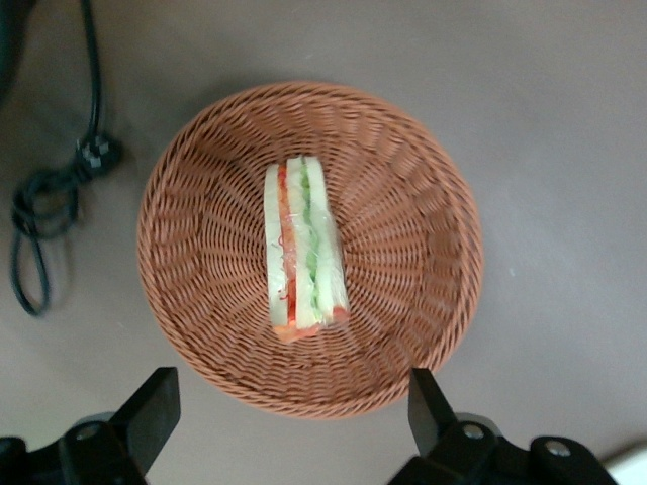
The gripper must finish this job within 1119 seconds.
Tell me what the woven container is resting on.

A plain grey surface

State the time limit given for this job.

1119 seconds

Is the surface at (398,438) or the basket at pixel (413,202) the nearer one?

The basket at pixel (413,202).

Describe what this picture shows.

A wrapped sandwich lies in a round wicker basket on a grey surface, with a coiled dark cable to the left and two black gripper fingers at the bottom.

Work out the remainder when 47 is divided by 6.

5

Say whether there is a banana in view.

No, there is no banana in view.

Judging by depth only, is the surface at (20,159) nearer to the viewer than the sandwich at pixel (303,248)? True or false?

False.

